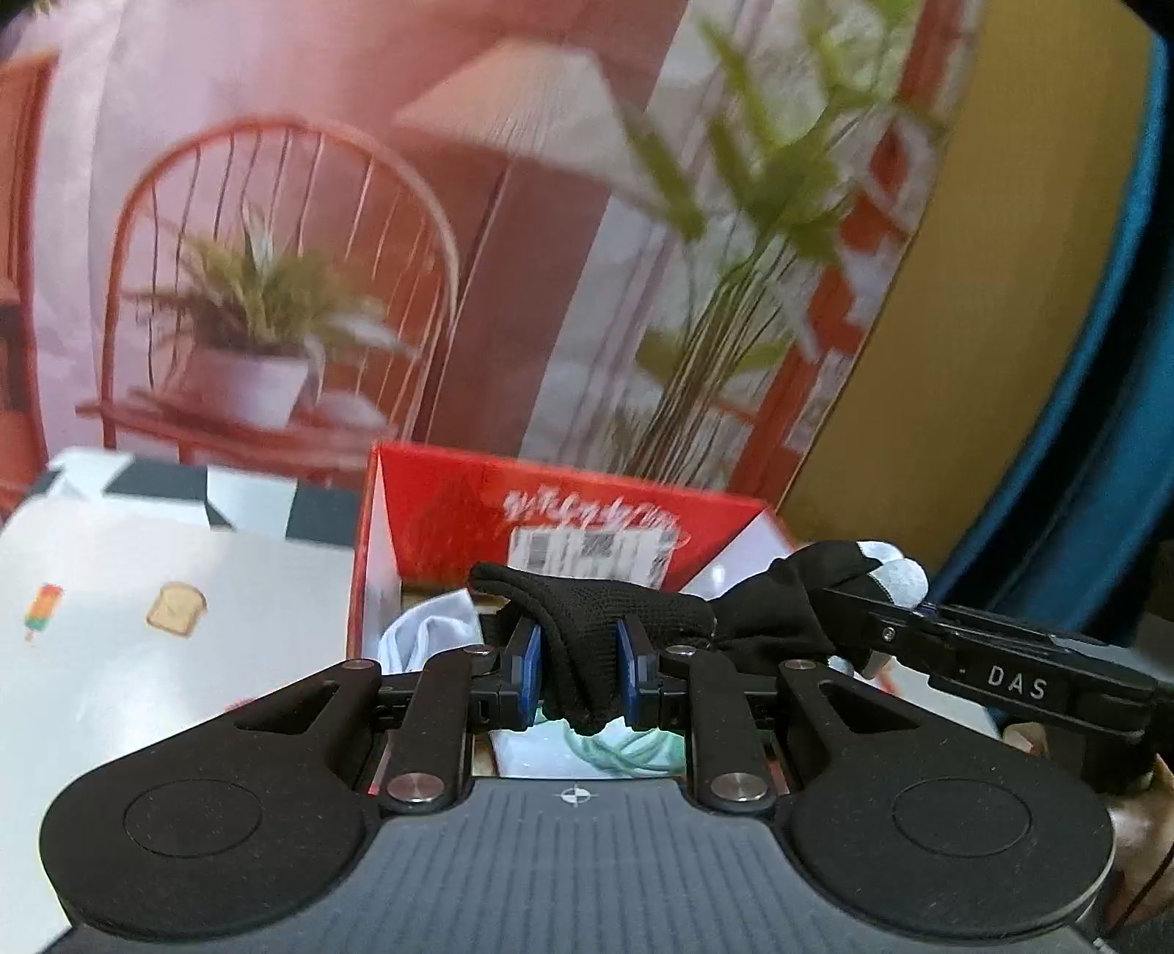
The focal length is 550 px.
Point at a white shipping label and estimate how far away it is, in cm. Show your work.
Pixel: (633, 555)
Opposite edges: (508, 557), (670, 558)
Size in the image = √((670 - 508)² + (558 - 557)²) = 162 px
Actual size ≈ 12.7 cm
Distance = focal length · actual size / size in the image = 550 · 12.7 / 162 = 43.1 cm
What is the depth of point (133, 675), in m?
0.246
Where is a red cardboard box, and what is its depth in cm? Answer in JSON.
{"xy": [438, 511], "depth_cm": 35.1}
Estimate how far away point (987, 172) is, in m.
0.444
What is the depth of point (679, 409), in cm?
63.9
